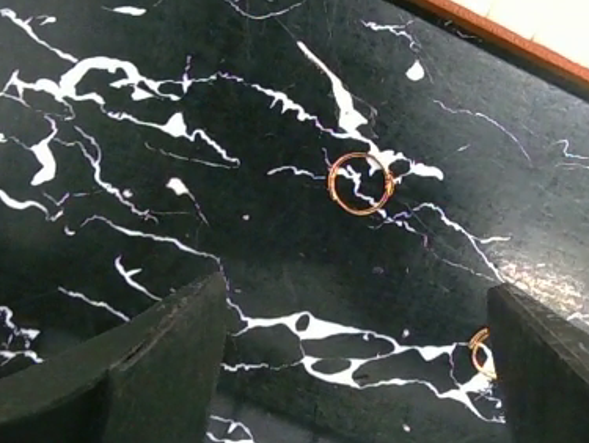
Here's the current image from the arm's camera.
| viewer distance to pixel (x=165, y=388) (millimeters) | 107 |
| proximity winner pixel (x=211, y=123) vs pixel (x=132, y=426) | pixel (x=132, y=426) |
| measured depth of pixel (x=432, y=283) (millimeters) | 214 |
